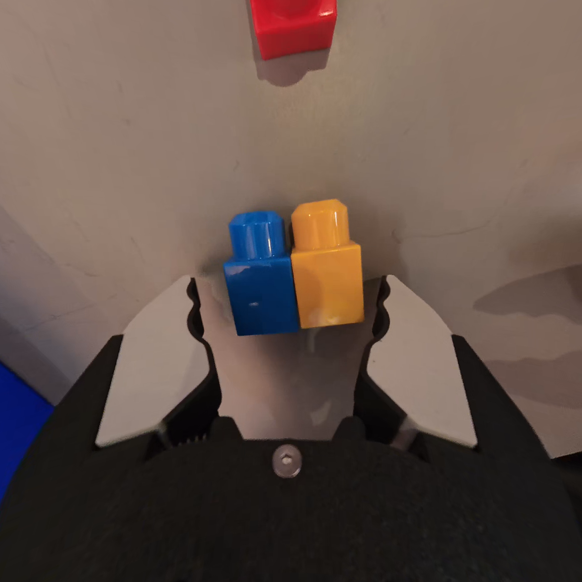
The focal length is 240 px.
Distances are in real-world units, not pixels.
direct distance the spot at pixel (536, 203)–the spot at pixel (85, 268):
25.3 cm
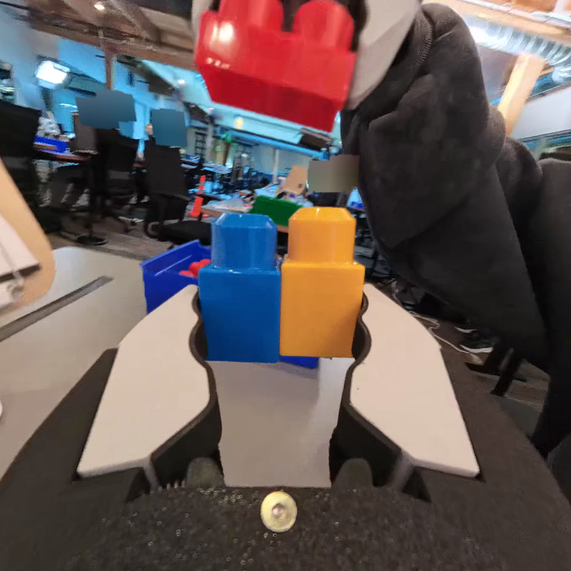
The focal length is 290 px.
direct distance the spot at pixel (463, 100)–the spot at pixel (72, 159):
351.5 cm
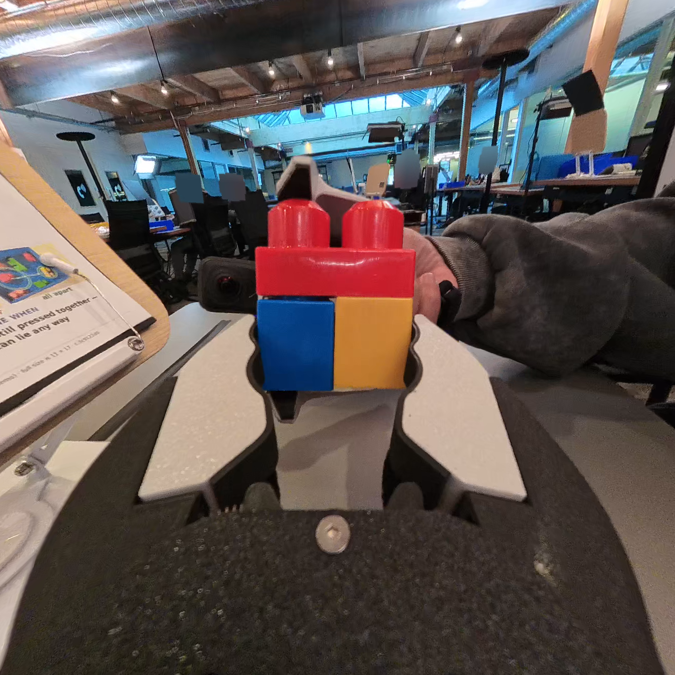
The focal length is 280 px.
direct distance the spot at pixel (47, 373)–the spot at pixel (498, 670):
25.4 cm
